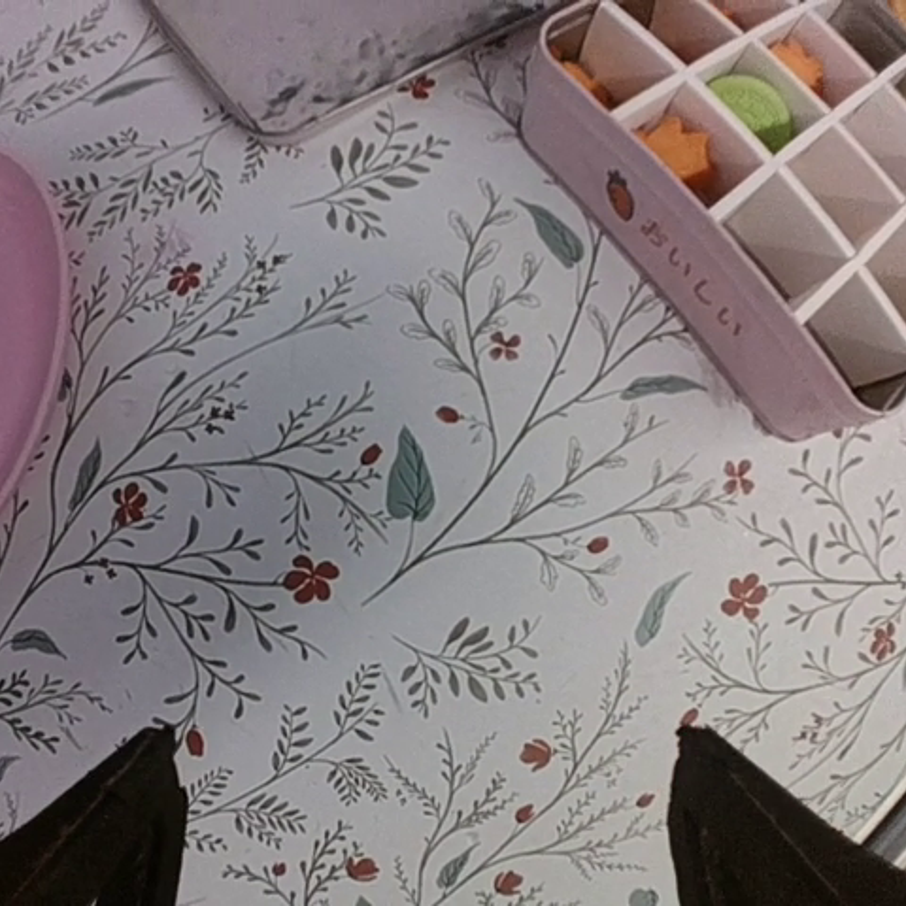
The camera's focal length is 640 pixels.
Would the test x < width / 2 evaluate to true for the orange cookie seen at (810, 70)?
no
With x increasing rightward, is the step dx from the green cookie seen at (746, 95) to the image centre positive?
no
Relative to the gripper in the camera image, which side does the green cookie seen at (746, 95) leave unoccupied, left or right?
left
